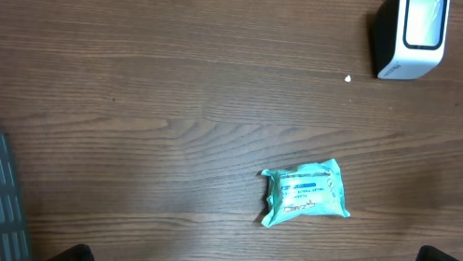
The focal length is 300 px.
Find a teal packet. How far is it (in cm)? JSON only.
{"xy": [306, 193], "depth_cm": 39.2}
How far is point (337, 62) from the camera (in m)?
0.484
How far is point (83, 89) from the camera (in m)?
0.389
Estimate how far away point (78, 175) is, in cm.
37.3
